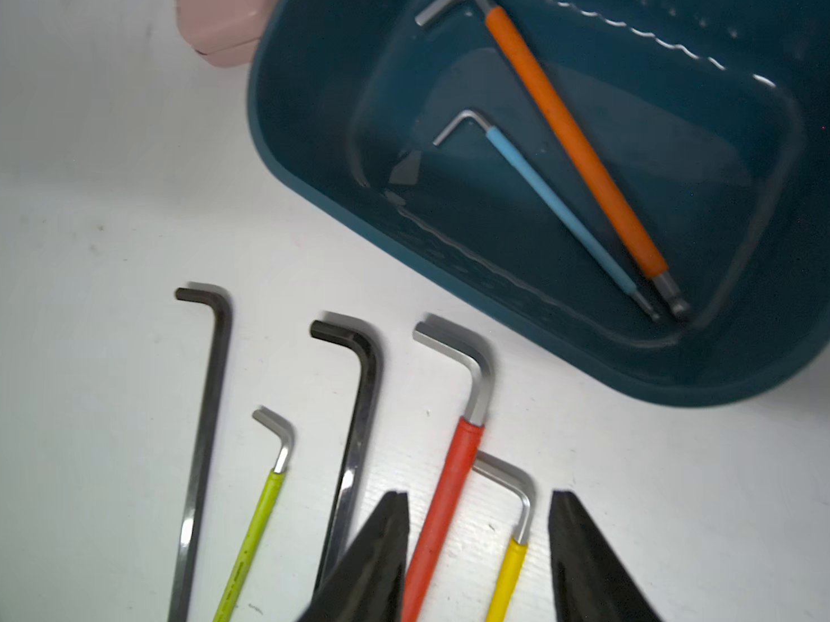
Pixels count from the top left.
**How far away is the hex key at pixel <216, 300> from the hand's fingertips?**
Around 22.3 cm.

